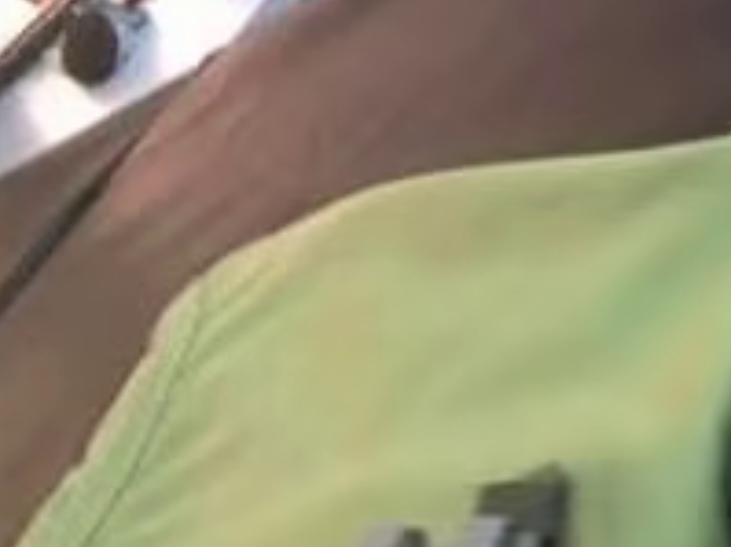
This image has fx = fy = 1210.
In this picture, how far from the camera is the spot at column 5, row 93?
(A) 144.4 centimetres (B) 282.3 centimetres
A
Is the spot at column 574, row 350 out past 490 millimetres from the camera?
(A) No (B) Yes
A
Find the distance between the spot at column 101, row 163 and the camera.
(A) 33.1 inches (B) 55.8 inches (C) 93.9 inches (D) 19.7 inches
A
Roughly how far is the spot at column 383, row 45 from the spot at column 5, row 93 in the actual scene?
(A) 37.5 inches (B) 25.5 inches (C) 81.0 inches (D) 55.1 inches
A
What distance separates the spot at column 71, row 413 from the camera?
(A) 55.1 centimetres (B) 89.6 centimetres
A
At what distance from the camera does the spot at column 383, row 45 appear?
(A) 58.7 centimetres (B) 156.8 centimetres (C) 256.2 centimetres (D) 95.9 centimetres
A
